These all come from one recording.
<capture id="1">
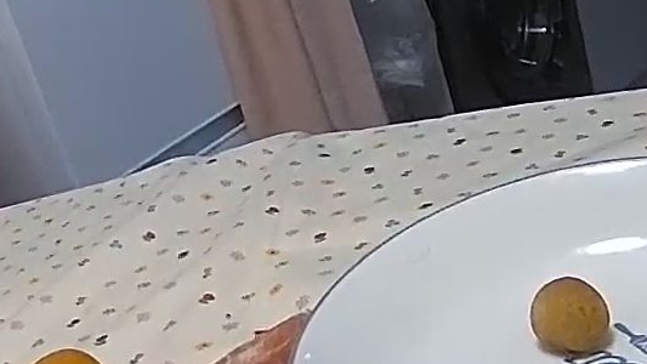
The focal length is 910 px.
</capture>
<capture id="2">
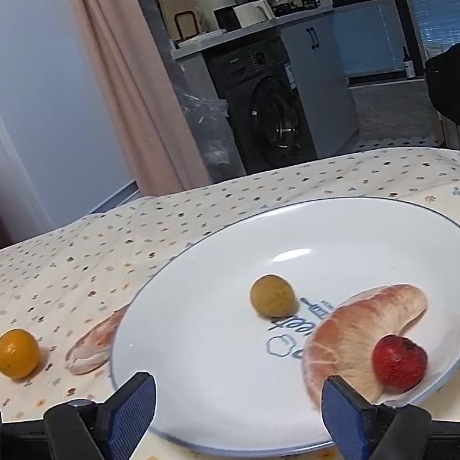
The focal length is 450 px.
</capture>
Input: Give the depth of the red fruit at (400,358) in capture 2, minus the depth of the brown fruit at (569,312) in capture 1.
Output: -12.5 cm.
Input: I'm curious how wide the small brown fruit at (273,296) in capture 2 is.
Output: Roughly 2.7 cm.
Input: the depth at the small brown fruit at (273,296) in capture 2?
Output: Roughly 26.4 cm.
